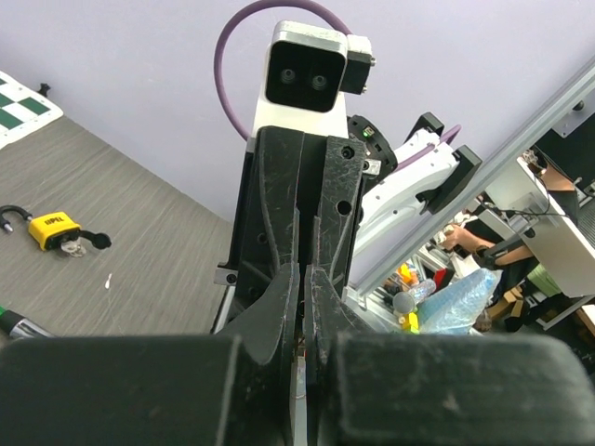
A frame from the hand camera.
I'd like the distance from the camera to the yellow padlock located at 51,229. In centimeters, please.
50 cm.
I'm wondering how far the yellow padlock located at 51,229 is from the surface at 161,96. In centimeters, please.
34 cm.
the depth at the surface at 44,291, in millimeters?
465 mm.
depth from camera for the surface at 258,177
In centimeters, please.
22 cm.
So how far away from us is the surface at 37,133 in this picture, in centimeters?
64 cm.
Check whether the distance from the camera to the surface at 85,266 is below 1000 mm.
Yes.
